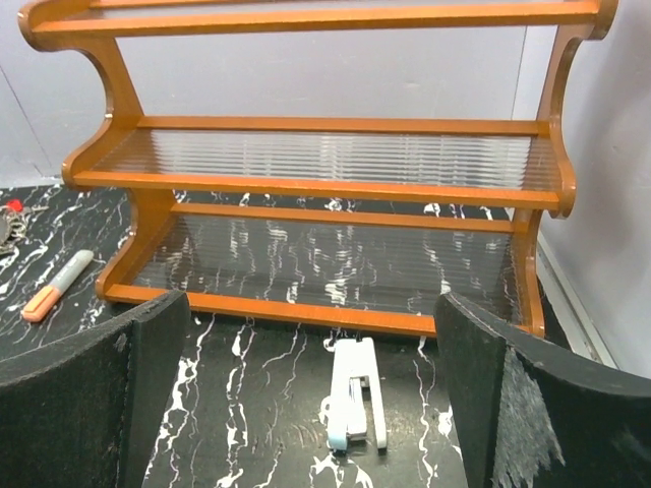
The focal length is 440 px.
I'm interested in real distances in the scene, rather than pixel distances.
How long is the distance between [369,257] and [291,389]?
0.654 feet

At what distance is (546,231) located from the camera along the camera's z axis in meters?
0.577

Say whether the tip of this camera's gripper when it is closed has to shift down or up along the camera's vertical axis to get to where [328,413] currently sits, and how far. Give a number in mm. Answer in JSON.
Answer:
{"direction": "down", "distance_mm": 139}

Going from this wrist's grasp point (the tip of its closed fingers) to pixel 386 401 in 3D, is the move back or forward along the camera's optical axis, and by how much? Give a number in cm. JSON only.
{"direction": "forward", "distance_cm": 26.3}

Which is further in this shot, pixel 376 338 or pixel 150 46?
pixel 150 46

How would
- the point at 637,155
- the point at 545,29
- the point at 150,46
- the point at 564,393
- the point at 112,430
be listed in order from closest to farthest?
the point at 564,393 < the point at 112,430 < the point at 637,155 < the point at 545,29 < the point at 150,46

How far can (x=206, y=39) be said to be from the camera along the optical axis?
637 mm

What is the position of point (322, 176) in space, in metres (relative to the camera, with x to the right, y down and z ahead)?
(-0.002, -0.066, 0.433)

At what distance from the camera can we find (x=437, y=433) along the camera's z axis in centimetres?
38.5

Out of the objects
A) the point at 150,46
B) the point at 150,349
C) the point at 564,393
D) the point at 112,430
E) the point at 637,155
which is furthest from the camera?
the point at 150,46

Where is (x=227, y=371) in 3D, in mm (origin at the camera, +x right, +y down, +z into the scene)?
(-101, 131, 453)

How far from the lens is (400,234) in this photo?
584 millimetres

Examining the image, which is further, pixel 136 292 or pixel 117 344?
pixel 136 292

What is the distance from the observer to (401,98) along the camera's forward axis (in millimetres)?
687

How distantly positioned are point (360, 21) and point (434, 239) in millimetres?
308

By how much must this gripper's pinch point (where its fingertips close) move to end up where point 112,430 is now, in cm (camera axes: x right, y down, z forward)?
(-4.1, 2.2, -5.4)

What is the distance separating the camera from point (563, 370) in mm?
76

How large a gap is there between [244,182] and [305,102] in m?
0.317

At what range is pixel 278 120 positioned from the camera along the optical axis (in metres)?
0.520

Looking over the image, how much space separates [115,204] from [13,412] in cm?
70.8

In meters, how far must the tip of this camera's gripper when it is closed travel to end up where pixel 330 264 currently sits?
0.406

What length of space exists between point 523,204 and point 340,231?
27.4 cm

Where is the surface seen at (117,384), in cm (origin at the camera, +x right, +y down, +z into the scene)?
(-4.7, 3.2, 9.9)

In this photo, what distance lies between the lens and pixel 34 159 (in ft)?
2.525

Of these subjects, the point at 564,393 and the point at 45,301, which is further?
the point at 45,301

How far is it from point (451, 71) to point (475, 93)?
0.176 ft

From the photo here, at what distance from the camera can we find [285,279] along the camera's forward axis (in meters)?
0.545
